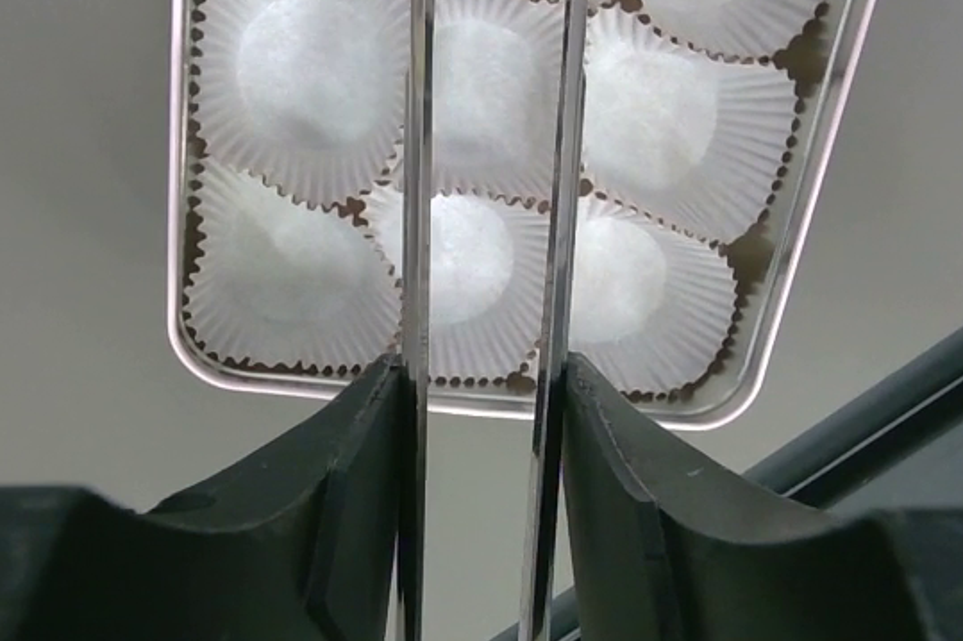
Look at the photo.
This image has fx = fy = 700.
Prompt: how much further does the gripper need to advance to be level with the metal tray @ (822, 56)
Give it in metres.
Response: about 0.101 metres

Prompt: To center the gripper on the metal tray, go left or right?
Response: right

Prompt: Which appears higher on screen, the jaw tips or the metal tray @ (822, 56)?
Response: the metal tray @ (822, 56)

